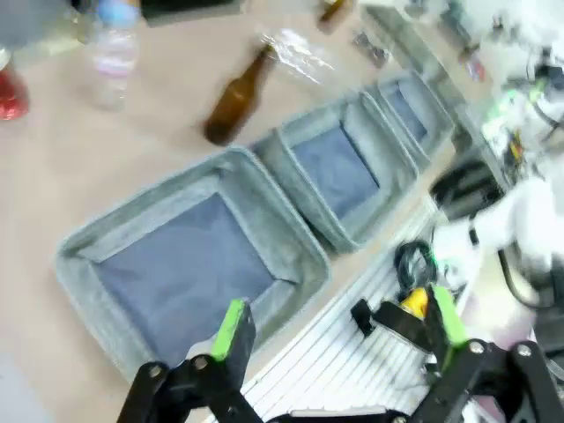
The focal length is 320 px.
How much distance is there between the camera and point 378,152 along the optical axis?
64.8 centimetres

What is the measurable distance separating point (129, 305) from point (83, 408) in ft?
0.497

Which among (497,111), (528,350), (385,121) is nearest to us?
(528,350)

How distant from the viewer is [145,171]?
422 millimetres

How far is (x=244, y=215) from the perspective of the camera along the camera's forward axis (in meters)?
0.464

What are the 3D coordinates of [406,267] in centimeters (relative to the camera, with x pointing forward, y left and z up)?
(81.5, -33.5, -13.8)

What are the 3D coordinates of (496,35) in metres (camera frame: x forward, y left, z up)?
(1.269, -1.179, 0.998)

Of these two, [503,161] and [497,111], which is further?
[497,111]

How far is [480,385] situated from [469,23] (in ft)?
11.265

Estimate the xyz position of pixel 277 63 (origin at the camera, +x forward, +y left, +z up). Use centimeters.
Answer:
(62.5, 1.2, 32.3)

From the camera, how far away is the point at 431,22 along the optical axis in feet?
5.552

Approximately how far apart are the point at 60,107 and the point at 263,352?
472 millimetres

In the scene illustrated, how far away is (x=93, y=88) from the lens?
0.412m

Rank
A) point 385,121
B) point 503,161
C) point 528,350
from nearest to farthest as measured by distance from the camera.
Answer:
point 528,350 < point 385,121 < point 503,161

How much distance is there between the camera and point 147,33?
0.490 m

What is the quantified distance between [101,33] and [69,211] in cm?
23.1

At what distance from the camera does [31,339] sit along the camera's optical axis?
0.906 feet

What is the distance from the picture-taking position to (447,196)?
207.9 centimetres

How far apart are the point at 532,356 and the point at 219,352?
0.105 meters

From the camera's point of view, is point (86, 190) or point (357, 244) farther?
point (357, 244)

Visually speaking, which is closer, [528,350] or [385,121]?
[528,350]

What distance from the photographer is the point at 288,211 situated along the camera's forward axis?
1.383ft

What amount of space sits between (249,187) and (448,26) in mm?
2179
